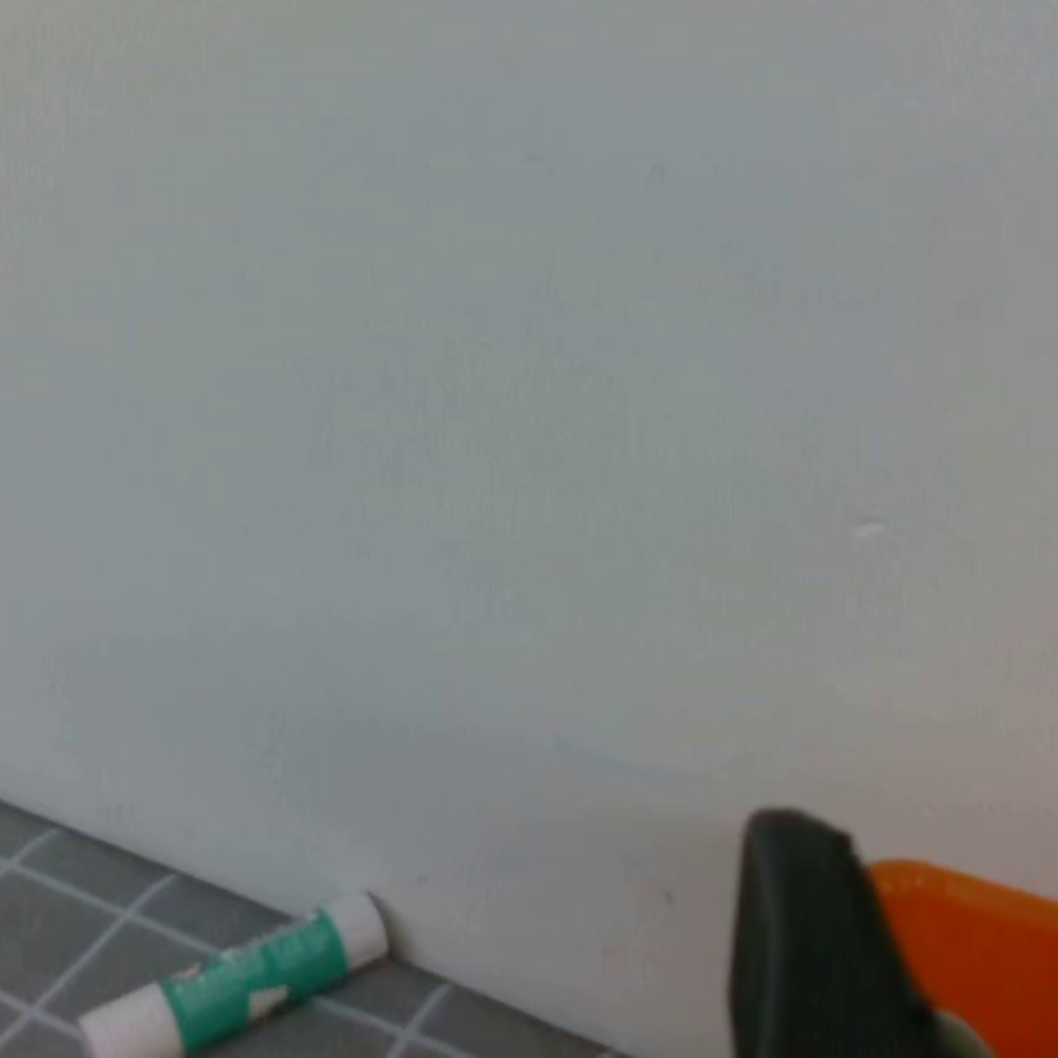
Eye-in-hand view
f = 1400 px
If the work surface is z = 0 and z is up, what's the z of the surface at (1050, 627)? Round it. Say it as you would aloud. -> Fifteen centimetres
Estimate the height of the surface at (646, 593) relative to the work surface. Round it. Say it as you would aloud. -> Fourteen centimetres
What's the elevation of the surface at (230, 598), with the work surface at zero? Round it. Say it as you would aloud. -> Eleven centimetres
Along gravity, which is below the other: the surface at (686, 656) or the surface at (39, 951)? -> The surface at (39, 951)
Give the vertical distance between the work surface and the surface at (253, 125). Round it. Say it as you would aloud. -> Twenty-three centimetres
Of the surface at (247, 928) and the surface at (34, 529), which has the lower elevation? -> The surface at (247, 928)
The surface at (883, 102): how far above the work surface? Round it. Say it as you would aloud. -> Twenty-four centimetres
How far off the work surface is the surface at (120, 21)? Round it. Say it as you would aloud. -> Twenty-five centimetres
